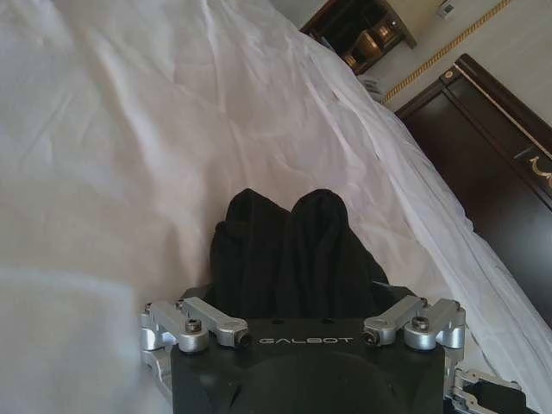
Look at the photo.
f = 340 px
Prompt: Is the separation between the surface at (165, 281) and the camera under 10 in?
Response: yes

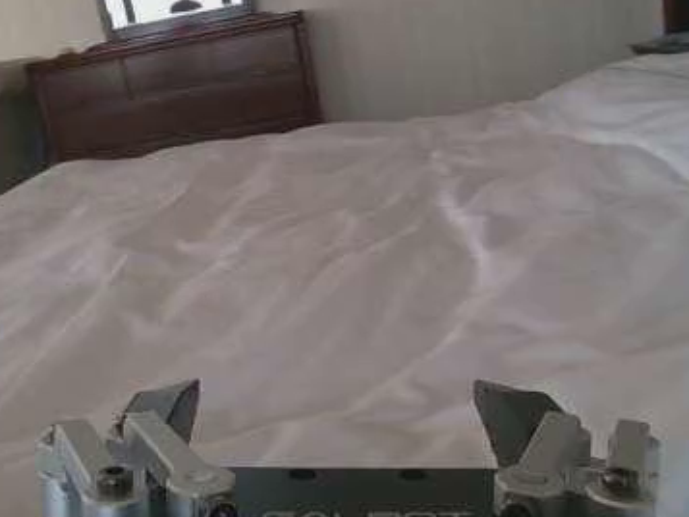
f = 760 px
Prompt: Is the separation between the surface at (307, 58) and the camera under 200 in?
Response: yes

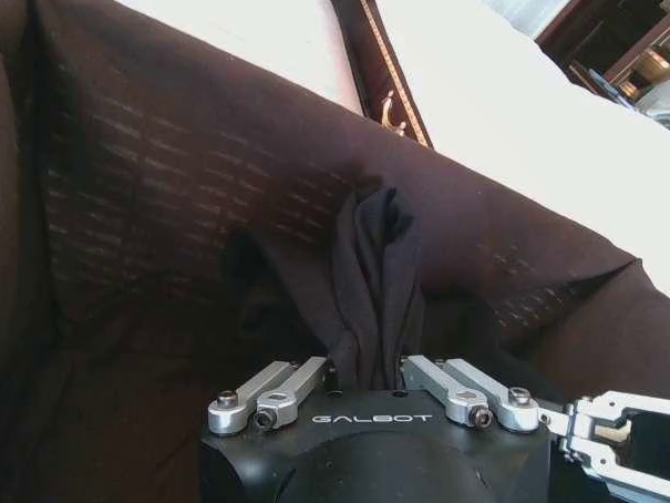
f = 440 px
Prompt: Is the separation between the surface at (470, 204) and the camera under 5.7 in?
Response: no

